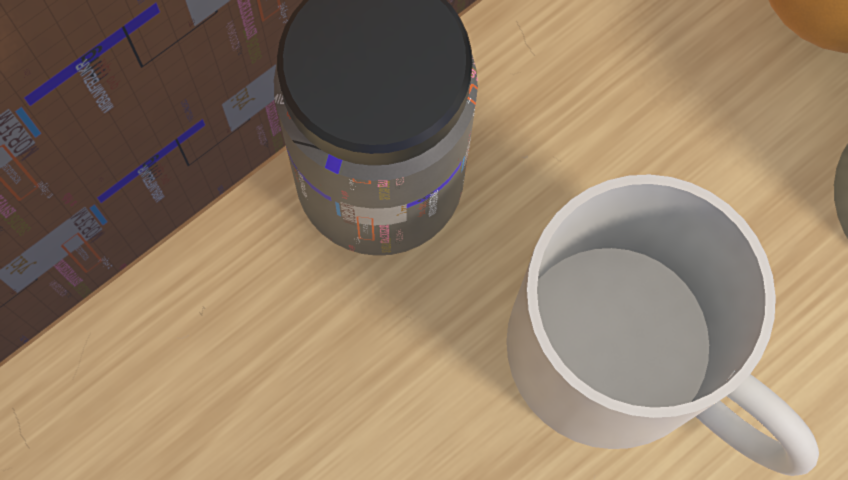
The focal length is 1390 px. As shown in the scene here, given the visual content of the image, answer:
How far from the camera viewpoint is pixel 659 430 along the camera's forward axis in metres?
0.449

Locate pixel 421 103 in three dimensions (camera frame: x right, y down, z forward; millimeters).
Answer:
(-1, -39, 401)

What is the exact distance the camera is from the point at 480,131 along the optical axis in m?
0.523

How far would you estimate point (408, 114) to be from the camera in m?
0.400

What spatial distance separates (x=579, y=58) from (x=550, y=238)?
127 millimetres

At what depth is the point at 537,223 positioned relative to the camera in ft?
1.686

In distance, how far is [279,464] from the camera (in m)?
0.490

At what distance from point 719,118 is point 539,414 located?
0.439 ft

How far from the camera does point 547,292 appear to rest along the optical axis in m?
0.503

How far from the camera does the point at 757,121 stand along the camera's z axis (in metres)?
0.526

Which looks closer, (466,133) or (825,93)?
(466,133)

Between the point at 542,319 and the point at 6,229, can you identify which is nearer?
the point at 542,319

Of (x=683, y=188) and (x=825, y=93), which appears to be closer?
(x=683, y=188)

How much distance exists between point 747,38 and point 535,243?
0.383ft

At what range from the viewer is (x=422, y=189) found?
0.437 m

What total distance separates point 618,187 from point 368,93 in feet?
0.281

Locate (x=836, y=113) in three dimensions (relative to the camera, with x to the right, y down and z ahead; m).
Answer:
(0.156, -0.048, 0.527)
